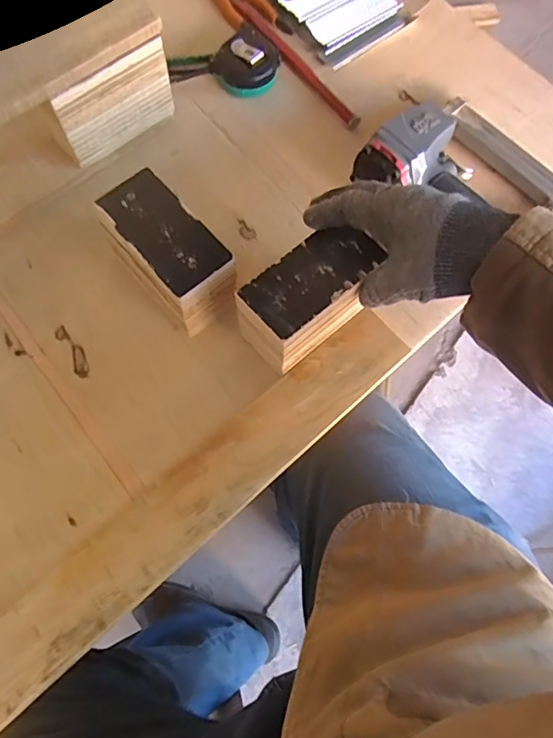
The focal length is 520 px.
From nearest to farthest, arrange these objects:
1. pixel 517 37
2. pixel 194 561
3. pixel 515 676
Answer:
pixel 515 676, pixel 194 561, pixel 517 37

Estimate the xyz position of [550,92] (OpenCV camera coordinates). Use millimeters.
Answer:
(315, -318, 599)

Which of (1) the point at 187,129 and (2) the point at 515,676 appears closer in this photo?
(2) the point at 515,676

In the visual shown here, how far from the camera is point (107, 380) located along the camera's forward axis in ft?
1.558

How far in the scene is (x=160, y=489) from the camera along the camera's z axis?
427 millimetres

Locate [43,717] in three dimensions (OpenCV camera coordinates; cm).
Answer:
(-21.6, 32.4, 48.5)

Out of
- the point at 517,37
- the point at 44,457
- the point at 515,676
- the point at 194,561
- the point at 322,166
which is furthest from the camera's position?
the point at 517,37

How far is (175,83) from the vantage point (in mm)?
574

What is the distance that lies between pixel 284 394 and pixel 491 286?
192 mm

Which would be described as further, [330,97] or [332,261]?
[330,97]

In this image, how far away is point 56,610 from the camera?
394 mm

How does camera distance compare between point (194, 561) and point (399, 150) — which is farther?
point (194, 561)

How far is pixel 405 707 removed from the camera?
1.087 feet

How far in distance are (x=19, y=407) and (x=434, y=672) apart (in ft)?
1.291

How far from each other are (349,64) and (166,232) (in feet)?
1.091

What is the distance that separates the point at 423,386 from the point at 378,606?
740mm

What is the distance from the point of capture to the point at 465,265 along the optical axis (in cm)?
35.5

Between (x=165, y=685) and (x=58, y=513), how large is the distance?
1.053 feet

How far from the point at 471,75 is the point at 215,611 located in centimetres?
85.2

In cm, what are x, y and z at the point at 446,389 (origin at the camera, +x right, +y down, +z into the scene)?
(36.2, 4.4, 110.9)

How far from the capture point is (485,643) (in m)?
0.382

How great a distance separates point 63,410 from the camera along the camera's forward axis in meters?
0.463

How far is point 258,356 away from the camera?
48.4 centimetres
